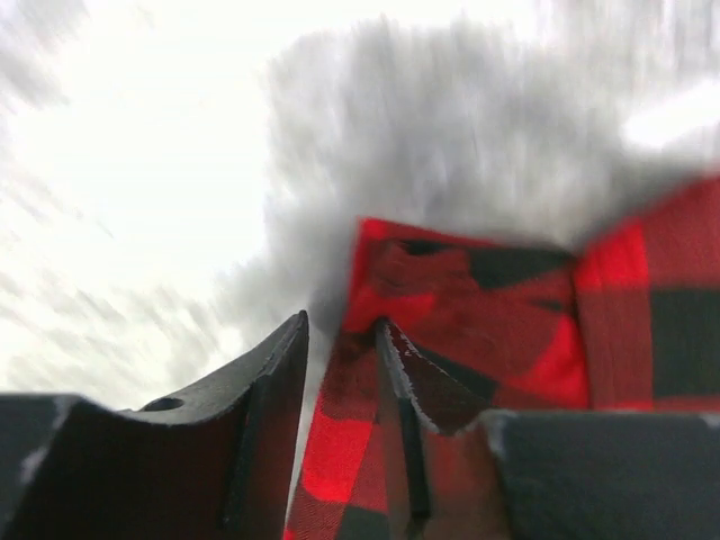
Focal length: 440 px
Q: the surface at (564, 271) or the surface at (626, 425) nearer to camera
Answer in a sentence.
A: It's the surface at (626, 425).
Q: does the surface at (231, 52) sit further than 170 mm away from the lens
A: no
Q: Any idea how far the surface at (626, 425) is from the surface at (564, 271)? No need to be exact. Answer in a sentence.
A: They're about 132 mm apart.
Q: does the camera sit more than 90 mm from the surface at (17, 188)
A: yes
Q: Find the distance between the surface at (524, 372) and the camera. No need to be exact. Answer in a sentence.
A: I'd estimate 160 mm.
